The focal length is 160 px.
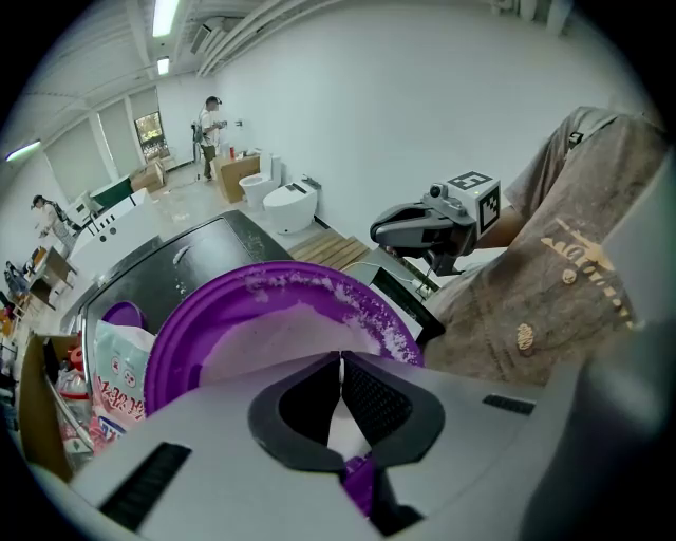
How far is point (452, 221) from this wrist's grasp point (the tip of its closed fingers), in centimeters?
17.9

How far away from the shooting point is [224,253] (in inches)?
11.54

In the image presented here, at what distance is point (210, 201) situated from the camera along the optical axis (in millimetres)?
2108

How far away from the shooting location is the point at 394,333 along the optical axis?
97mm

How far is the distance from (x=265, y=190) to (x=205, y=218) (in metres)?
1.012

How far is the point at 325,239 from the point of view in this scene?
174.7cm

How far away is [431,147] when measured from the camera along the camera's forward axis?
32.95 inches

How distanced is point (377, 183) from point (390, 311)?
1449 millimetres

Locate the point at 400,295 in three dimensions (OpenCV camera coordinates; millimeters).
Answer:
(145, 51, 345)

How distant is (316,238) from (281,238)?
1.392ft

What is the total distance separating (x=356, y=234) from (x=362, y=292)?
1676 mm

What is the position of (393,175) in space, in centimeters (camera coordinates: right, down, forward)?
(45.8, -79.2, 113.6)

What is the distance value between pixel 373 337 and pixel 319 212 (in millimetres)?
2010

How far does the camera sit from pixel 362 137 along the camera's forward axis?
111.1 cm

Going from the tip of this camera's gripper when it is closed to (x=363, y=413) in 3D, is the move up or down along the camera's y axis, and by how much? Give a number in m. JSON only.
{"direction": "down", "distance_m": 0.029}

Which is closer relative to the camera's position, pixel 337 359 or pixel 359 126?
pixel 337 359

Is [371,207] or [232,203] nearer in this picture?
[371,207]

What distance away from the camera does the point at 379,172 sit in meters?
1.195

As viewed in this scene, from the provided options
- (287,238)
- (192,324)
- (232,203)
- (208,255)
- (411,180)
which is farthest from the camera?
(232,203)

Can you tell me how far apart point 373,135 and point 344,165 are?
0.401 m

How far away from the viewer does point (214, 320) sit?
9.8cm

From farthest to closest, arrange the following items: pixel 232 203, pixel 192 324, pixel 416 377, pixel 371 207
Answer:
1. pixel 232 203
2. pixel 371 207
3. pixel 192 324
4. pixel 416 377

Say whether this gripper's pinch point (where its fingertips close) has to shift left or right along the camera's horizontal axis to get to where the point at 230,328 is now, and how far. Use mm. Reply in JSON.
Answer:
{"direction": "left", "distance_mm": 97}

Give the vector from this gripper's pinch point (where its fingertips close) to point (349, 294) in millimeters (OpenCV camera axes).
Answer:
(1, -38, 2)

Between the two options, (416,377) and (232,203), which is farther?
(232,203)

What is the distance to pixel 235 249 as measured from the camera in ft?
0.994

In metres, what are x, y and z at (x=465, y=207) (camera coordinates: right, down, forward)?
(0.162, -0.083, 0.161)
